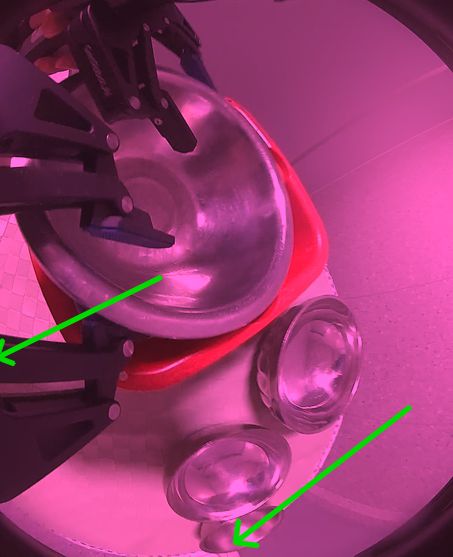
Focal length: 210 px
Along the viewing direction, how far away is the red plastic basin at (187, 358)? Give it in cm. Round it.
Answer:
11
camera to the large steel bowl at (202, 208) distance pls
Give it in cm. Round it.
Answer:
19
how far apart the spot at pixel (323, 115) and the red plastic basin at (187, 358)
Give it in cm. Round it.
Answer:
107
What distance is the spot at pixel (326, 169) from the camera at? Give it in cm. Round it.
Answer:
102
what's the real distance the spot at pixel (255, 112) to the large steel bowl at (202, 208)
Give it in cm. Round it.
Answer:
89
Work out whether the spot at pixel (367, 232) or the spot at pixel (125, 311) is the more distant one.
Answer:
spot at pixel (367, 232)
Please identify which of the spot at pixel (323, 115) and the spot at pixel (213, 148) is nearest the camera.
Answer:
spot at pixel (213, 148)
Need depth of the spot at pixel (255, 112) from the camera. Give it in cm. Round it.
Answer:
74
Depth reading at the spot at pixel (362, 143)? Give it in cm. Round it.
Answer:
77
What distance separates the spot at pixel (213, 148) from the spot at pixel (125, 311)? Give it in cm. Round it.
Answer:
16
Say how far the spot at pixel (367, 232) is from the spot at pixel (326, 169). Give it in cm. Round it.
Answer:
44
